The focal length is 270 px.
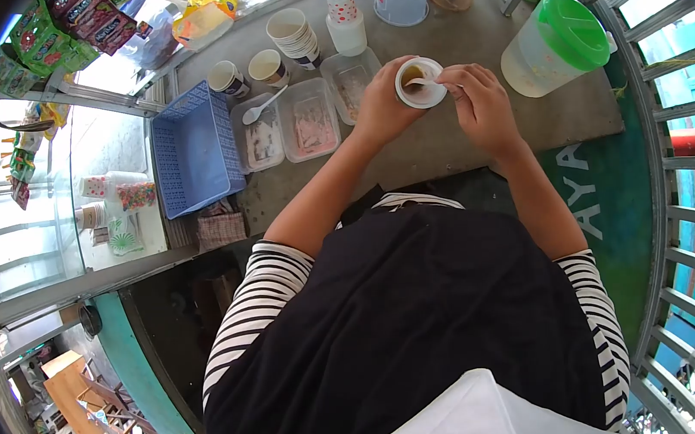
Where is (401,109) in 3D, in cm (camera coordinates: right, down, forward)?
(7.1, -14.7, 33.3)

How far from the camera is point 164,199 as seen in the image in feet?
1.749

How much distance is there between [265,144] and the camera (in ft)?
1.874

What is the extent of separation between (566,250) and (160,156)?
85.1cm

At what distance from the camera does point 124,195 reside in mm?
431

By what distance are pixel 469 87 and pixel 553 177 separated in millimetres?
1116

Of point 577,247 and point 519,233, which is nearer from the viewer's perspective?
point 519,233

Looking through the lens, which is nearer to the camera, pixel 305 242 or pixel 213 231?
pixel 305 242

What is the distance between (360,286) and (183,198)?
0.596 m

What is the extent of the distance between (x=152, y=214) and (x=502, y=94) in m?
0.729

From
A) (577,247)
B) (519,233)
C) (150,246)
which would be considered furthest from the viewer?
(150,246)

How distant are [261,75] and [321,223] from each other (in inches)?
14.68

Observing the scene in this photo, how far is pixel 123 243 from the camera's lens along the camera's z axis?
51.9 cm

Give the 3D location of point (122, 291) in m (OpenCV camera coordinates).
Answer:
(-0.906, 0.279, 0.739)

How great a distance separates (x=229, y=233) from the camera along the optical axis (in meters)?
0.580

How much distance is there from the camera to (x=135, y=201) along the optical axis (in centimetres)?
45.8

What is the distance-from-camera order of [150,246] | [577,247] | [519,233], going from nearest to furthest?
[519,233] < [577,247] < [150,246]

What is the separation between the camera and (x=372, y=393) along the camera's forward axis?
142mm

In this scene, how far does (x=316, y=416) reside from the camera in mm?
137

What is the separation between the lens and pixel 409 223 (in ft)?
0.773

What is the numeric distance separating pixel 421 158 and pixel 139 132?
28.16 inches

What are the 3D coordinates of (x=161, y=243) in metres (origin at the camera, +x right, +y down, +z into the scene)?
(-0.453, 0.056, 0.525)
